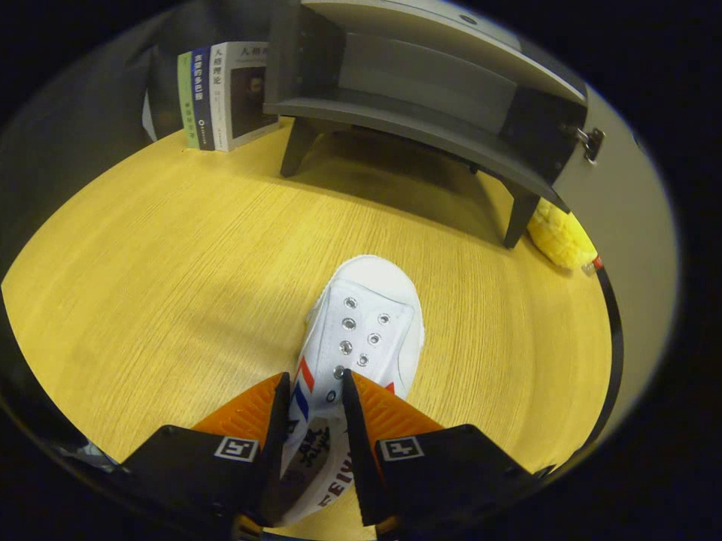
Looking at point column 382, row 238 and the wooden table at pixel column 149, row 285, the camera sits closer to the wooden table at pixel column 149, row 285.
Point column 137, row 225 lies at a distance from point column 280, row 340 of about twenty-four centimetres.
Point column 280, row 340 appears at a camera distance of seventeen centimetres.
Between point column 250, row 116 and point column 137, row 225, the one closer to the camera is point column 137, row 225.
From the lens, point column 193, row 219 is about twenty-two centimetres away.
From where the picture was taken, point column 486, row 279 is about twenty-four centimetres away.
